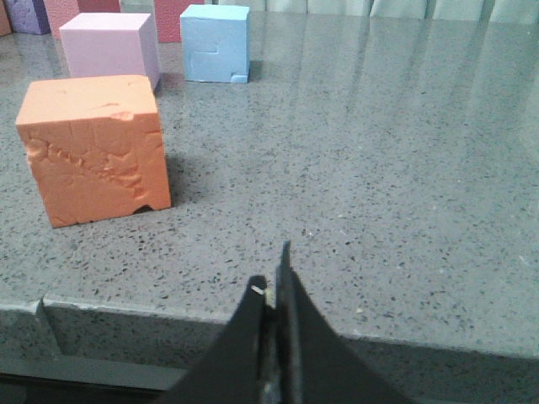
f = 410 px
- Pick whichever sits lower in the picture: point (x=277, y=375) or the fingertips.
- Point (x=277, y=375).
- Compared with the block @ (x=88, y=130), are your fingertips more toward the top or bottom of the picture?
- Bottom.
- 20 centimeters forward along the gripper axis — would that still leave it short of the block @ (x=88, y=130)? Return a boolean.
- False
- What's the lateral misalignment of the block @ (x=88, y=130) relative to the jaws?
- Left: 8.9 centimeters.
